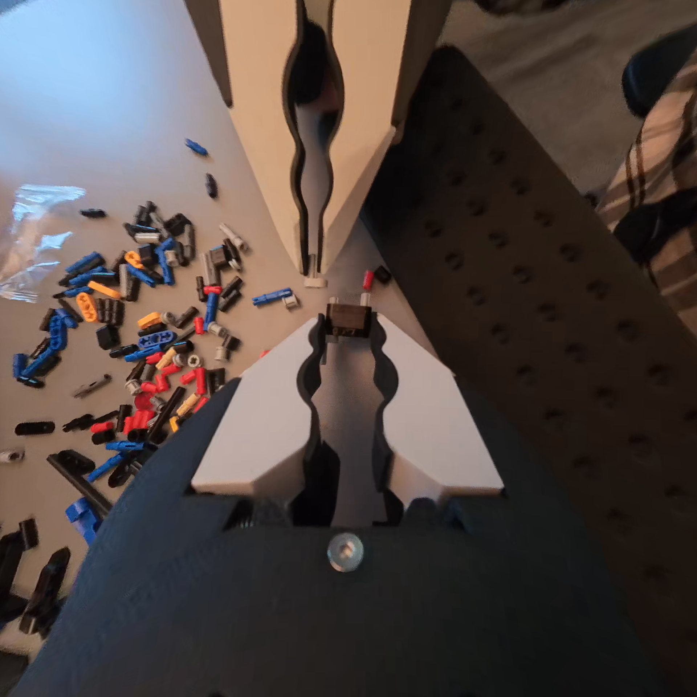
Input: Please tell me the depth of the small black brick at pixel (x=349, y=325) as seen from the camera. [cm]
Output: about 14.4 centimetres
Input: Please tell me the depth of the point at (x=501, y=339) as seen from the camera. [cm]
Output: about 13.7 centimetres
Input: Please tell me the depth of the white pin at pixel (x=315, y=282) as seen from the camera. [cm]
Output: about 14.4 centimetres
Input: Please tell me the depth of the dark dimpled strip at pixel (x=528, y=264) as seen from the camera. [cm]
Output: about 14.2 centimetres
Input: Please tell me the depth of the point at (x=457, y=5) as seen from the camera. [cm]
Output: about 109.1 centimetres
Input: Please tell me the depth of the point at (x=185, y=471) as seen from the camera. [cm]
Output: about 6.6 centimetres
